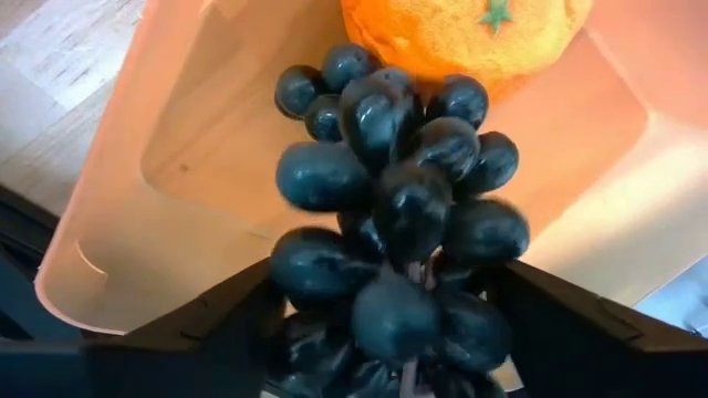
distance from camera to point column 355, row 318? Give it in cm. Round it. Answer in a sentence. Point column 355, row 318 has a depth from the camera of 7 cm.
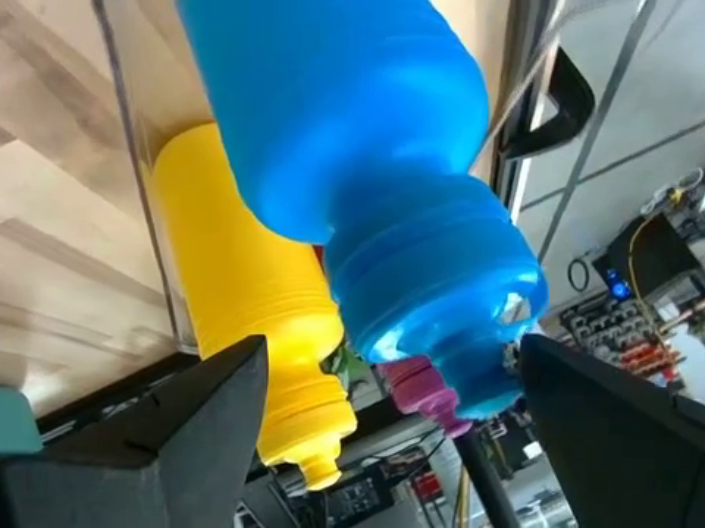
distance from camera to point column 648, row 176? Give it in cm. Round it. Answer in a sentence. Point column 648, row 176 has a depth from the camera of 309 cm.
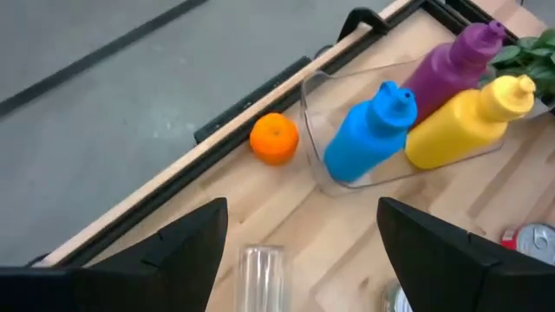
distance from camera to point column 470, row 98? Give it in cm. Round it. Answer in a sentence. Point column 470, row 98 has a depth from the camera of 33 cm.
